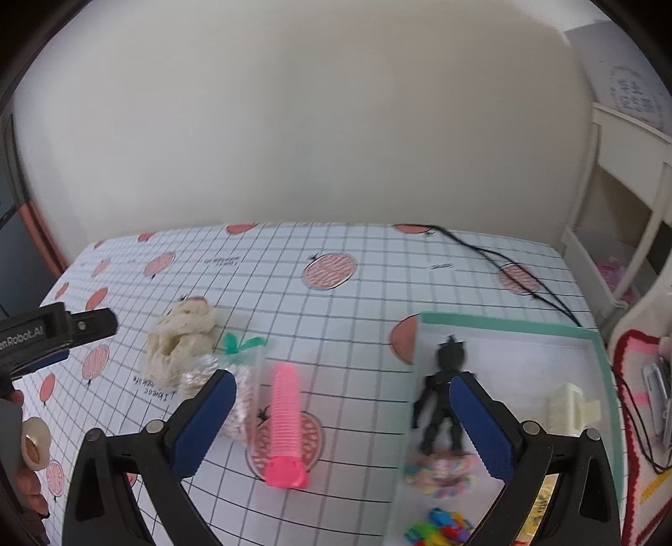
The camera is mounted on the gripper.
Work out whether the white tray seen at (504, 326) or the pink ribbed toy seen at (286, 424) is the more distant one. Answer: The white tray.
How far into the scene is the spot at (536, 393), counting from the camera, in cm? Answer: 17.8 centimetres.
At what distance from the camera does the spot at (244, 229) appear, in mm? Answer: 416 millimetres.
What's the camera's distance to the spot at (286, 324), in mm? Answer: 270 millimetres.
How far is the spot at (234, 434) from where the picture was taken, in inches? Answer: 6.8 inches.
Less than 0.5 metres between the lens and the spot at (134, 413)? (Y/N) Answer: Y.
